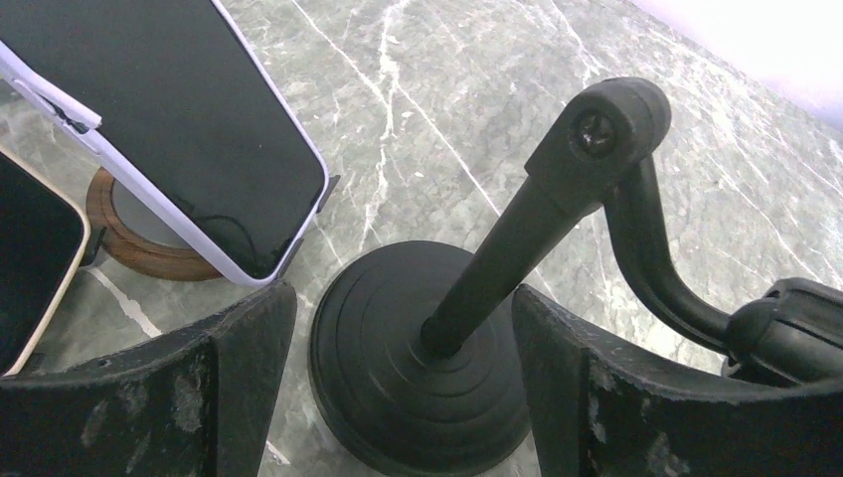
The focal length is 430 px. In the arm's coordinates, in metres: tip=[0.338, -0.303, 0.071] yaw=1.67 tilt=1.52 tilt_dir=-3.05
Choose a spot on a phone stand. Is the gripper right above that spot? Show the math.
Phone stand: pixel (141, 242)
Where the gripper would land: (379, 343)
Gap right in the picture: about -0.108 m
Gap up in the picture: about 0.034 m
Picture right, in the arm's axes = (cos(yaw), sin(yaw)) = (cos(1.67), sin(1.67)) = (-0.099, 0.995)
Picture up, in the arm's axes = (-sin(yaw), cos(yaw)) = (-0.995, -0.099)
Move = gap right * picture right + gap up * picture up = -0.108 * (-0.099, 0.995) + 0.034 * (-0.995, -0.099) = (-0.023, -0.111) m
Target = tip + move = (0.338, -0.303) + (-0.023, -0.111) = (0.315, -0.414) m
Length of the move = sqrt((-0.023)^2 + (-0.111)^2) = 0.113 m
Lined up (within 0.02 m)? 0.113 >= 0.02, so no
